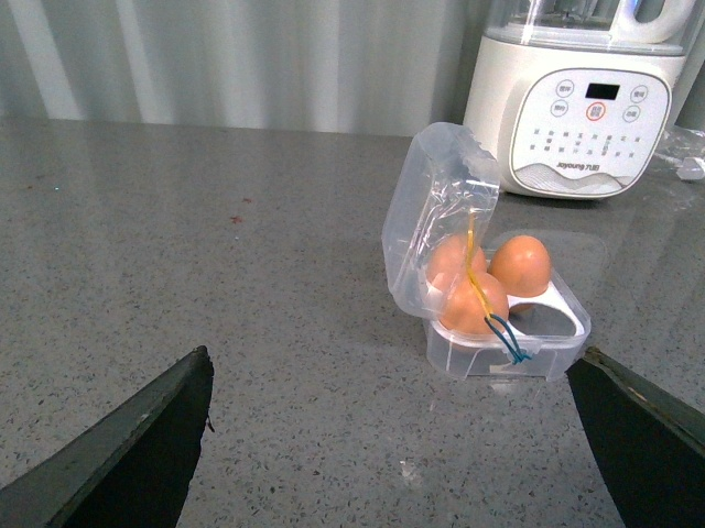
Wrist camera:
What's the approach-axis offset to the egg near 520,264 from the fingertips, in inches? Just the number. 6.9
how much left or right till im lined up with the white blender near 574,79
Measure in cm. 21.0 right
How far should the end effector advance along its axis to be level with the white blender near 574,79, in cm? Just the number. 38.7
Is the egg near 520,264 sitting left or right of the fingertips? right
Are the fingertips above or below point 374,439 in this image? above
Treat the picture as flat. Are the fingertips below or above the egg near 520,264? below
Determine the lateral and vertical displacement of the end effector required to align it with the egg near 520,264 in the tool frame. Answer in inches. 4.1 right / 2.9 down
